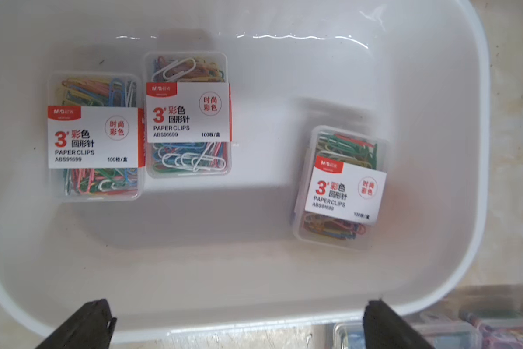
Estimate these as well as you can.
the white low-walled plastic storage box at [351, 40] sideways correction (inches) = 3 right
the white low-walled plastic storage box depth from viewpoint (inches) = 8
